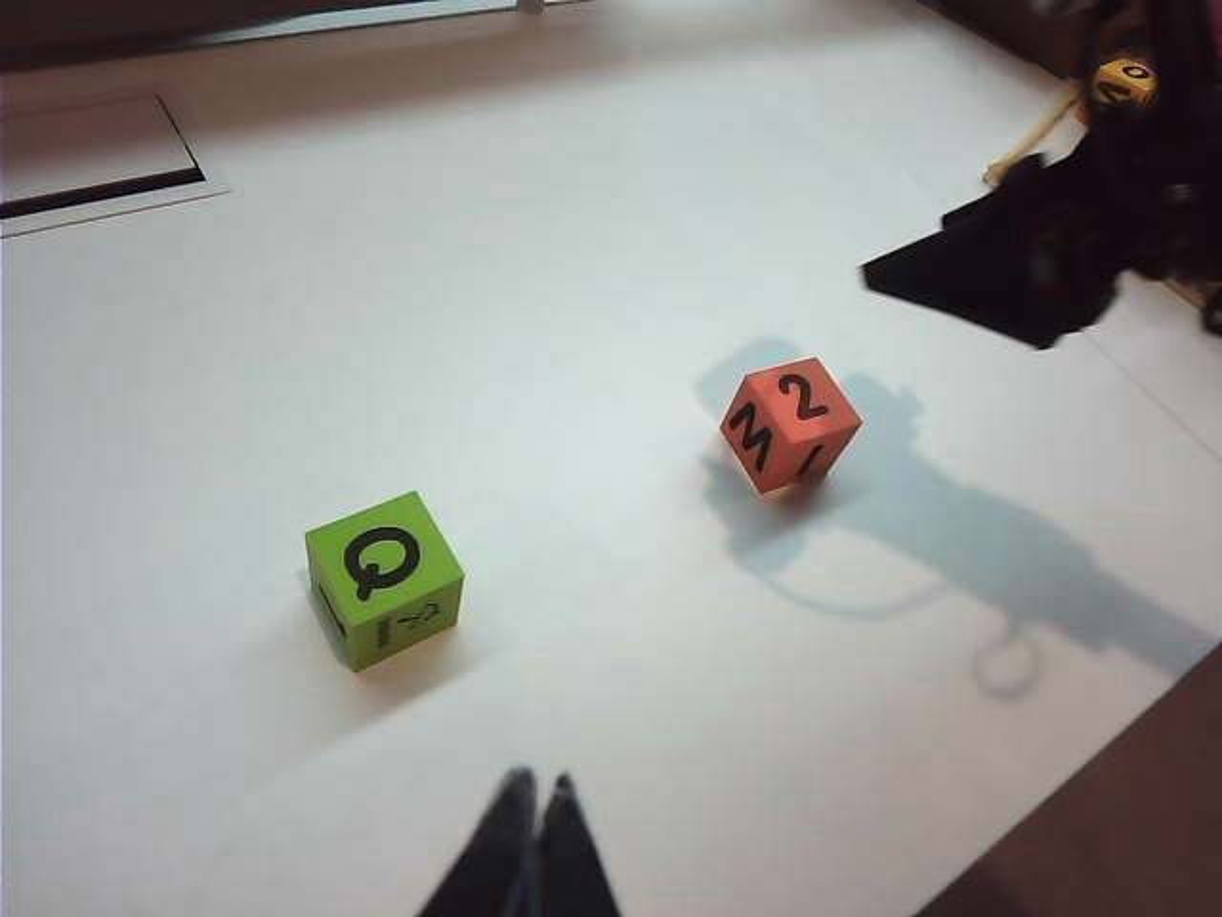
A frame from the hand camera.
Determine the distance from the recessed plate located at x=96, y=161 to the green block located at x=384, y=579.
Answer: 38.0 centimetres
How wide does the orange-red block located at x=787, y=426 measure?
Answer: 7.2 centimetres
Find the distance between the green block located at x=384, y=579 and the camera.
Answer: 37.2 centimetres
